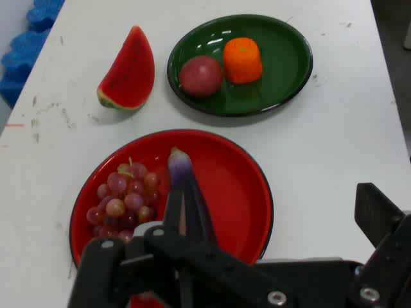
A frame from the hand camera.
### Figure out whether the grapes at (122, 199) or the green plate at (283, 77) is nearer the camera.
grapes

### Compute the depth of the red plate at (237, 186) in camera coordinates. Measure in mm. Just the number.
499

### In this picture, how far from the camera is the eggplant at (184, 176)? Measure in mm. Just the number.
486

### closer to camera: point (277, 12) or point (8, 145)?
point (8, 145)

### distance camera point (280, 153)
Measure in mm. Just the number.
531

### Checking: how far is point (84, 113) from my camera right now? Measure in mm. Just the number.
624

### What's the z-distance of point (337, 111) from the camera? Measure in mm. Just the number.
560

